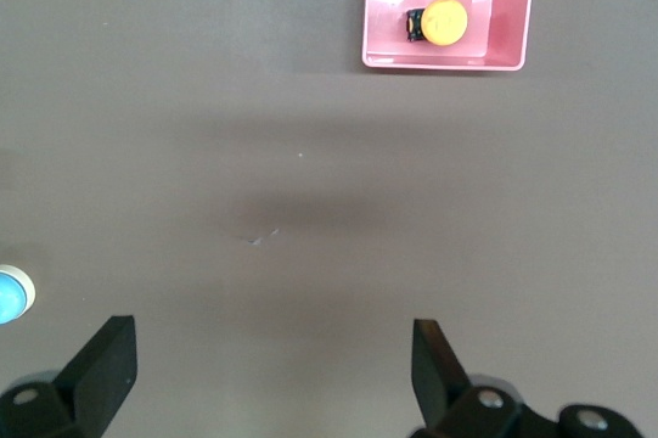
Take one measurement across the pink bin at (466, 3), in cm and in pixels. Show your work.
Real size: about 15.1 cm
Edges: (365, 0), (529, 6)
Size in the image = sqrt((529 - 365)^2 + (6 - 0)^2) = 164 px
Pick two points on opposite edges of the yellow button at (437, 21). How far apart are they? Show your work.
Real size: about 3.9 cm
Edges: (421, 21), (467, 21)
Size in the image = 467 - 421 = 46 px
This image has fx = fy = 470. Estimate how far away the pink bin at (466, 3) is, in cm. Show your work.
Depth = focal length * real size / size in the image = 470 * 15.1 / 164 = 43.3 cm
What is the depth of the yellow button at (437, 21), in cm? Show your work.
Depth = focal length * real size / size in the image = 470 * 3.9 / 46 = 39.8 cm
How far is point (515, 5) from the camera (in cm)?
42.9
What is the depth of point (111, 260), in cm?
52.9
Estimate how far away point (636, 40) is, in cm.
48.3
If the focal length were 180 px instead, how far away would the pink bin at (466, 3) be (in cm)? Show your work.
Depth = focal length * real size / size in the image = 180 * 15.1 / 164 = 16.6 cm
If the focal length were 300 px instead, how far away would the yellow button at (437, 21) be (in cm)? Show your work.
Depth = focal length * real size / size in the image = 300 * 3.9 / 46 = 25.4 cm
